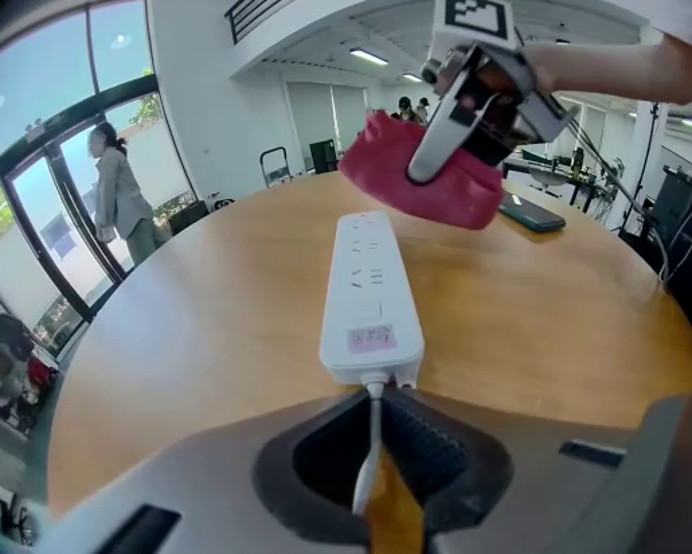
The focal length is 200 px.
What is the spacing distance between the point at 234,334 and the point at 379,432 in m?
0.14

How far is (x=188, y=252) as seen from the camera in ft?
1.17

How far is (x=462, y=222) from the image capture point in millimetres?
166

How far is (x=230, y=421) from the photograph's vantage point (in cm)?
10.9

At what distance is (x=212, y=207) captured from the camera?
3.17 m

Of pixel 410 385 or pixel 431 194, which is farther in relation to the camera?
pixel 431 194

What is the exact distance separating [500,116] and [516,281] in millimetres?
157

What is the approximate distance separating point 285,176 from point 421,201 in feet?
11.99

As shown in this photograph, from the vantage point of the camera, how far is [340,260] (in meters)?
0.16

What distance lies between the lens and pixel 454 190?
6.14 inches

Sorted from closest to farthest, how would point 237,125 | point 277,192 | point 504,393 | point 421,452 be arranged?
point 421,452 < point 504,393 < point 277,192 < point 237,125

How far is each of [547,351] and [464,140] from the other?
179mm

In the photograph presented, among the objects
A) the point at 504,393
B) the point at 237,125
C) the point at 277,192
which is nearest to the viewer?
the point at 504,393

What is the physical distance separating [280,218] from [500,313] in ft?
1.20

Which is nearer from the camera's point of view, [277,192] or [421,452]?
[421,452]

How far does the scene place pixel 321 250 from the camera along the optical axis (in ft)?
0.81

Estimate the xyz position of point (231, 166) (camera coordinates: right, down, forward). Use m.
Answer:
(-2.150, -2.045, 3.357)

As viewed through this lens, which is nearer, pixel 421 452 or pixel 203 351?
pixel 421 452

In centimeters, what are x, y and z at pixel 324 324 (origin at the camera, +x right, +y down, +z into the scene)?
(-1.4, 2.9, 12.4)

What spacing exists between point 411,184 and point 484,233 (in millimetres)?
135

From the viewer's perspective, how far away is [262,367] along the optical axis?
138 millimetres

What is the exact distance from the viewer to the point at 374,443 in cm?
8.9

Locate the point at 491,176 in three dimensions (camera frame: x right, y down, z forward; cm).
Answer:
(12.6, -9.3, 14.4)
